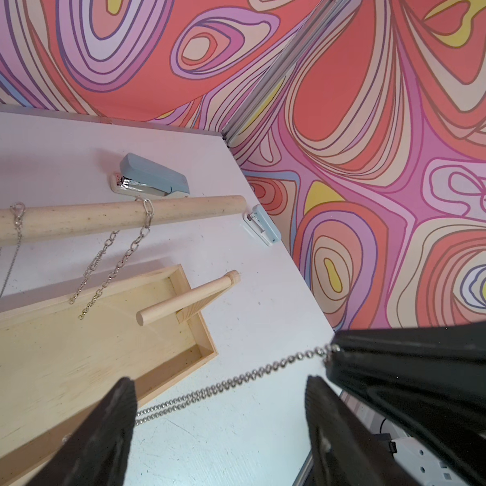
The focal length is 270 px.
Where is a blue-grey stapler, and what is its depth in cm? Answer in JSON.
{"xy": [143, 179], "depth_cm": 48.7}
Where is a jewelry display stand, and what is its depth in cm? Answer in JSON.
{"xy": [13, 392], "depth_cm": 28.8}
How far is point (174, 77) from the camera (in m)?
0.61
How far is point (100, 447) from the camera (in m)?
0.07
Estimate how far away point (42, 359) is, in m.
0.32
